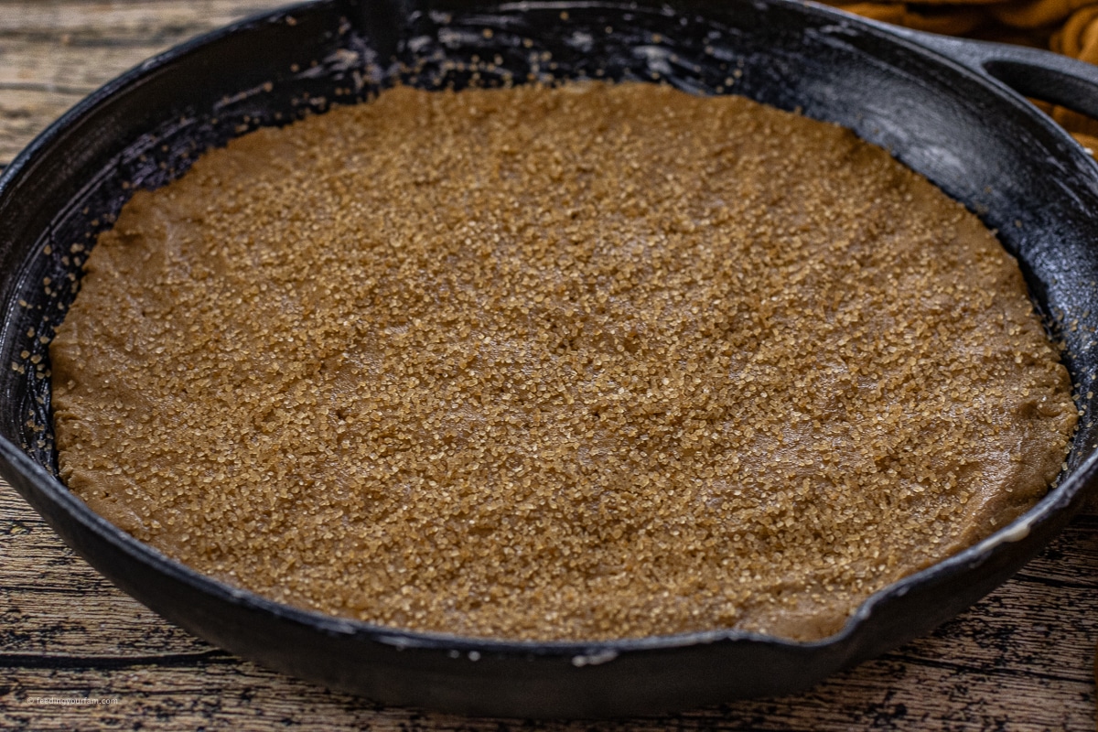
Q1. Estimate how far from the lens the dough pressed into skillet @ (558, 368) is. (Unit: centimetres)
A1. Somewhere near 37.8cm.

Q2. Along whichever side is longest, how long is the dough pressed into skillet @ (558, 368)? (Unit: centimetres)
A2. I make the dough pressed into skillet @ (558, 368) about 24.0cm.

